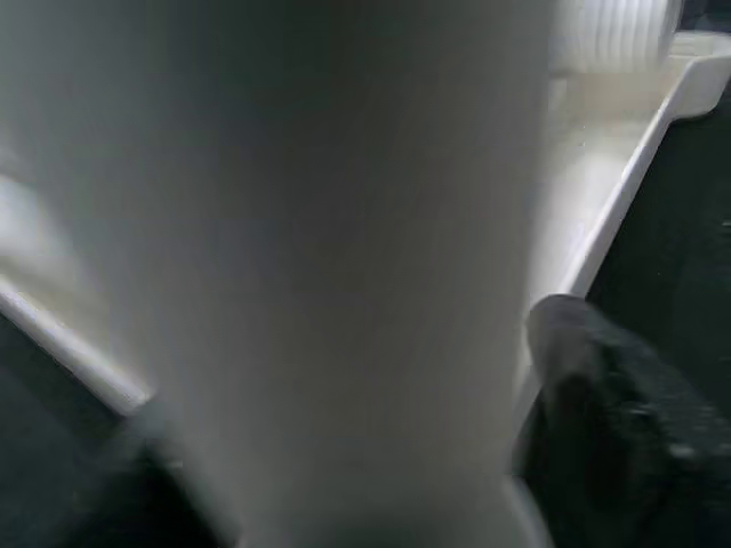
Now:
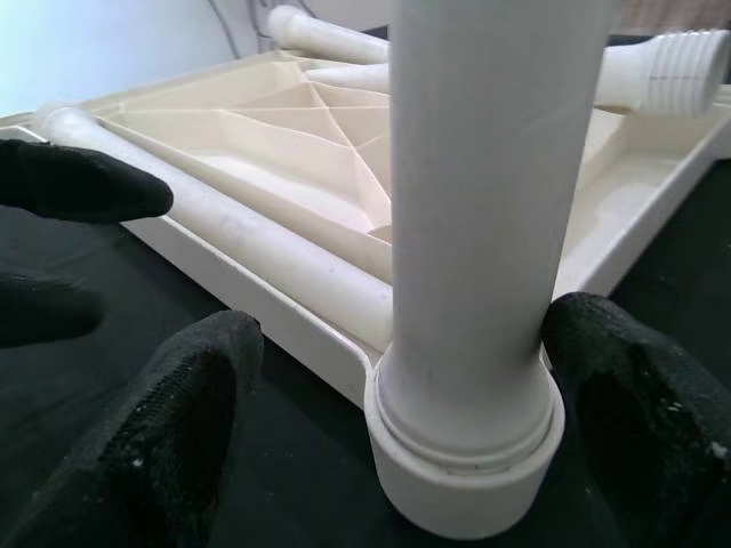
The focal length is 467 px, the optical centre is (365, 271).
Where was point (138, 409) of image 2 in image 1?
on the gripper
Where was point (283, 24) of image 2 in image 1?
out of view
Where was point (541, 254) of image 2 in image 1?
moved
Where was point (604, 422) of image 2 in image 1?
on the gripper
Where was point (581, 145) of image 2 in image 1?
moved
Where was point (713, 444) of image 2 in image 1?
on the gripper
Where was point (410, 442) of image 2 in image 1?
out of view
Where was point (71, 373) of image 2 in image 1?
out of view
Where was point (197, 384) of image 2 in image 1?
on the gripper
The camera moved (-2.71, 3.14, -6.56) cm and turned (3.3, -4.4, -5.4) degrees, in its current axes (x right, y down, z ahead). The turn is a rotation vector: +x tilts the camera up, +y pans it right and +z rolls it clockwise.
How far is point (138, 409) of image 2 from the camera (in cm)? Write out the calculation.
Match in image 1: it moves with the camera, so can't triangulate
Depth ≈ 6.2 cm
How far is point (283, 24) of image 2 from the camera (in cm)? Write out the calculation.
Match in image 1: out of view, so can't triangulate
Depth ≈ 49.8 cm
